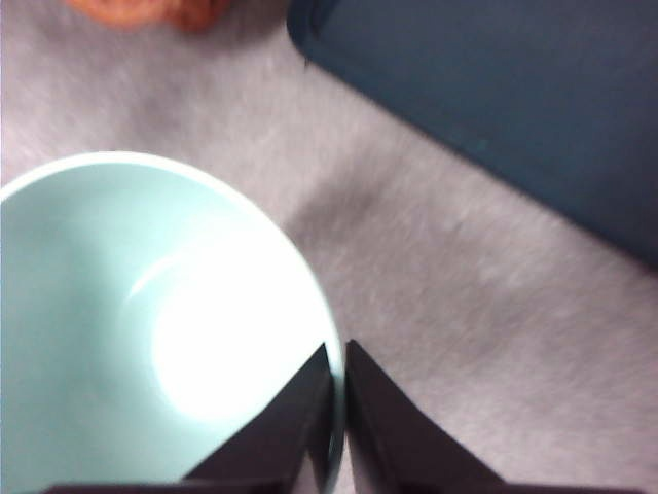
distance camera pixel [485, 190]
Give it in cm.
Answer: 21.9
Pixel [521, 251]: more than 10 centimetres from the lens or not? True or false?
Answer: True
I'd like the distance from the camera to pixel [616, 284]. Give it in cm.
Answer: 20.1
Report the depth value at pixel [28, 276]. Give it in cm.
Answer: 14.9
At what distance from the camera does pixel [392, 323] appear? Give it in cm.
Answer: 21.9
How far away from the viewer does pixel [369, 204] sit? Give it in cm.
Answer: 23.1
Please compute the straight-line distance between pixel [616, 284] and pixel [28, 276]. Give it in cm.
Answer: 22.5
